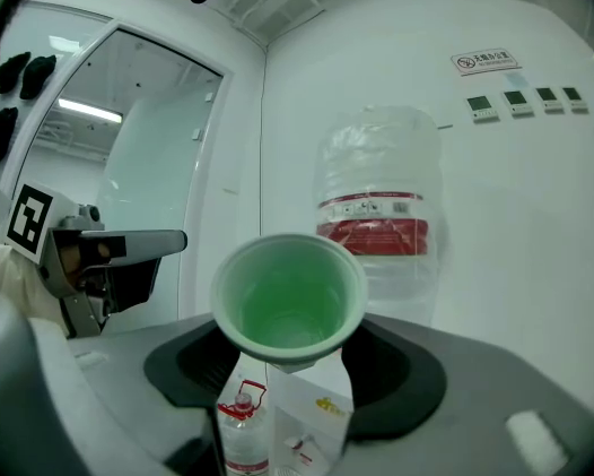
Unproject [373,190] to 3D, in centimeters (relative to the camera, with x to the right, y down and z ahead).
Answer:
(12.5, -7.6, 25.8)

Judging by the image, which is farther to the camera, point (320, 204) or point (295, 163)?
point (295, 163)

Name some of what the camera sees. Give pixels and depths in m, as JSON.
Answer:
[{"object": "cup", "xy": [289, 301], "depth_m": 0.109}]

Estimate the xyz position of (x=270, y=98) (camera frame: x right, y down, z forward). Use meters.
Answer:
(-0.174, -0.937, 0.930)

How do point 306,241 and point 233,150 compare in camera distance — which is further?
point 233,150

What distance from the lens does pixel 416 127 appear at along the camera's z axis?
0.235 meters

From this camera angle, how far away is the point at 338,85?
61.3 cm

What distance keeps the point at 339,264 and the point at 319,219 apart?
0.260 meters

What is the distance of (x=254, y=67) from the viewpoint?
1.074m

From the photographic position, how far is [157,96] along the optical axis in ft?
2.813

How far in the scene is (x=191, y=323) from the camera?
0.062 metres

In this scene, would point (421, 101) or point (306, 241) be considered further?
point (421, 101)

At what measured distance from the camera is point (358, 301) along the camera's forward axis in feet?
0.237

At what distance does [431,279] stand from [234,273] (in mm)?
309

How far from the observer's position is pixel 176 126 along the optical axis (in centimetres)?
84.8

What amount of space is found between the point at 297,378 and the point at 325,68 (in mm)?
1479

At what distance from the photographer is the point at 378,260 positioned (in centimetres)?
24.6

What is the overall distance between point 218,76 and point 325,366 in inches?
74.44
